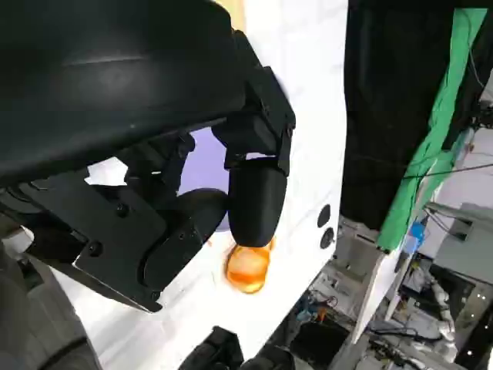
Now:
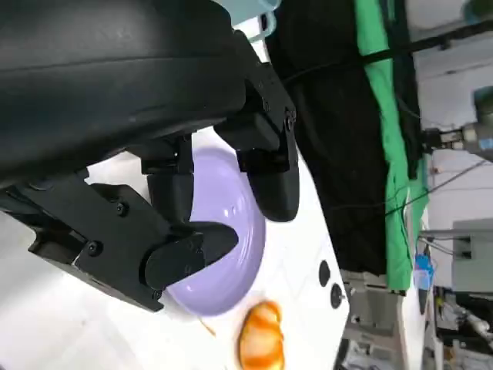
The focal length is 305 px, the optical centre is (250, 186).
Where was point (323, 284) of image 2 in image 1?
[320, 225]
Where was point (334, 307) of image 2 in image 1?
[322, 247]
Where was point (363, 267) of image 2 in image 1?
[360, 218]
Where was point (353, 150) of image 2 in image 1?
[398, 103]
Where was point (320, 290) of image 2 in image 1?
[315, 230]
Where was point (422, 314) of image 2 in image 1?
[395, 271]
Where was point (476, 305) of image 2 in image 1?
[446, 279]
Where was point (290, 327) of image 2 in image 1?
[278, 258]
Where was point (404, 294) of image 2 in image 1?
[387, 253]
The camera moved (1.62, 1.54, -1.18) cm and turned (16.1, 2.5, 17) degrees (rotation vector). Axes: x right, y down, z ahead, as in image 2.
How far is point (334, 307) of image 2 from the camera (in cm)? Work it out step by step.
Same point in image 1: (322, 247)
Lens distortion: small
Corrected for the turn = (322, 247) rotated by (-16.1, -2.5, -17) degrees = (343, 316)
Shift in x = 343 - 334 = 9 px, too small to triangulate
Depth by eye: about 69.6 cm
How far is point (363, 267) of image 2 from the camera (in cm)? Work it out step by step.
Same point in image 1: (360, 218)
Lens distortion: small
Corrected for the turn = (360, 218) rotated by (-16.1, -2.5, -17) degrees = (369, 273)
Shift in x = 369 - 363 = 6 px, too small to triangulate
Depth by eye: about 105.0 cm
